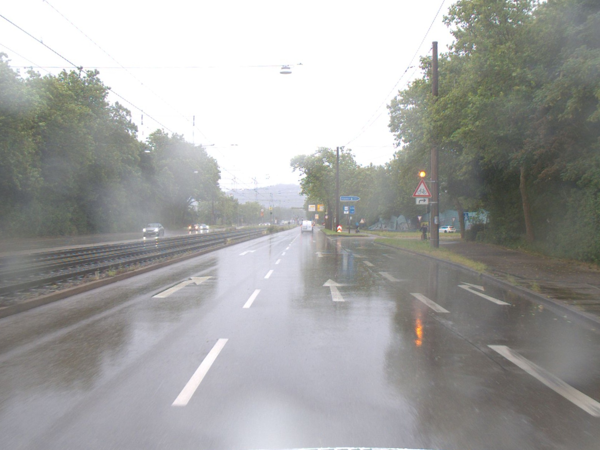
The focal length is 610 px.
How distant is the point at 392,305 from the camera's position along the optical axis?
1432 inches

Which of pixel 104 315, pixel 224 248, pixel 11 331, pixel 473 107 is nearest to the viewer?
pixel 11 331

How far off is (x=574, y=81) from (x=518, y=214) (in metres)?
14.7

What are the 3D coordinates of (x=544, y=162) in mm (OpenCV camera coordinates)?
(10486, -2572, 26013)

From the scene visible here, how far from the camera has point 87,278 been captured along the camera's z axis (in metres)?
15.8

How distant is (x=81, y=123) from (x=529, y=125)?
4804 centimetres

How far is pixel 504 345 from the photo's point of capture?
7994 millimetres

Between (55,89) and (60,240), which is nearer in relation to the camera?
(60,240)

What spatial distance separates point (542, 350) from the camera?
7.76 m

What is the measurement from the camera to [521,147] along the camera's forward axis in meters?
27.7

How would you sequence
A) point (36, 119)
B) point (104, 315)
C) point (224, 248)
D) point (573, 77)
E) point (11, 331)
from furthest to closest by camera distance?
point (36, 119) > point (224, 248) > point (573, 77) > point (104, 315) > point (11, 331)

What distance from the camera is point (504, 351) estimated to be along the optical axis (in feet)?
25.4

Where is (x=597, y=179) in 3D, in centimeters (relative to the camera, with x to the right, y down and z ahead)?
(1037, -151, 2113)

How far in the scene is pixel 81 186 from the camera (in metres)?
69.9

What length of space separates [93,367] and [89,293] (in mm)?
6924

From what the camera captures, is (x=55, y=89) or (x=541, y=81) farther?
(x=55, y=89)

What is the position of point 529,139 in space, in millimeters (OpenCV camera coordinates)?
(10741, -3832, 28372)

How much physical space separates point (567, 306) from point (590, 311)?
2.66 feet

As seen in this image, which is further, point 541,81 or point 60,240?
point 60,240

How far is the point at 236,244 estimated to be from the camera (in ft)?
133

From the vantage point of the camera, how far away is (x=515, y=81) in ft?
93.7

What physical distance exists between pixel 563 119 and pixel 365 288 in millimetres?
53071

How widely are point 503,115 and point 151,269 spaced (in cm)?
2255
